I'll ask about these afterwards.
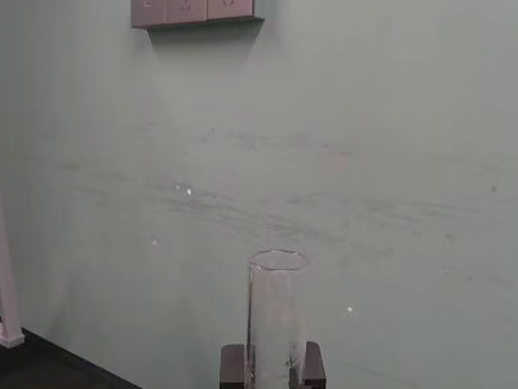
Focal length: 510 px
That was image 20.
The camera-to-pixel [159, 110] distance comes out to 94 cm.
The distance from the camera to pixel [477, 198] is 66 cm.
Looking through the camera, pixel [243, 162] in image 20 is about 85 cm away.
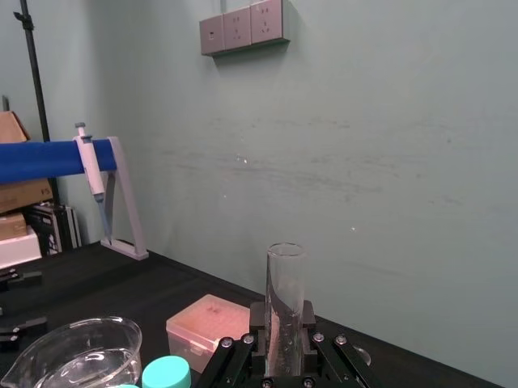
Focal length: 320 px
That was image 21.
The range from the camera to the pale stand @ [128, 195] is 72 cm.
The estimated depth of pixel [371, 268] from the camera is 74 cm.
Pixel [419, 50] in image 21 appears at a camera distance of 59 cm.
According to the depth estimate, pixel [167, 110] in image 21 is 106 cm from the camera.
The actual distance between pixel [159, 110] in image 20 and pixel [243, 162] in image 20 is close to 21 cm.
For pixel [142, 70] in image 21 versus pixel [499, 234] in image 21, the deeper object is pixel [142, 70] in image 21.
